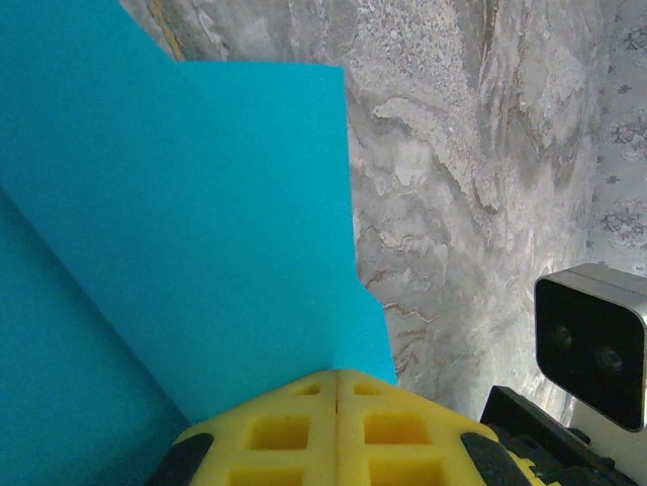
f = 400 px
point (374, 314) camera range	11.2cm.
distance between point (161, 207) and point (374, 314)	6.8cm.
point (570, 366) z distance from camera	13.8cm.
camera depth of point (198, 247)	6.8cm.
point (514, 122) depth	20.7cm.
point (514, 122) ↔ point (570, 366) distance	12.8cm.
